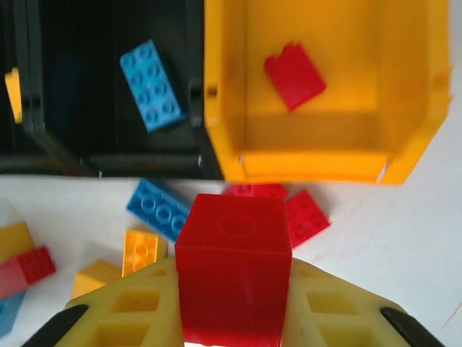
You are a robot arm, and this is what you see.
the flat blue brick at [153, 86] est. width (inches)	1.3
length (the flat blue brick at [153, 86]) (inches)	2.6
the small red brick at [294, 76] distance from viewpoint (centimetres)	20.7
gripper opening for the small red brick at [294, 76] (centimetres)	3.2
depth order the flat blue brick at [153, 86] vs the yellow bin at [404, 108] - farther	flat blue brick
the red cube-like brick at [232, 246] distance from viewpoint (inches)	2.9
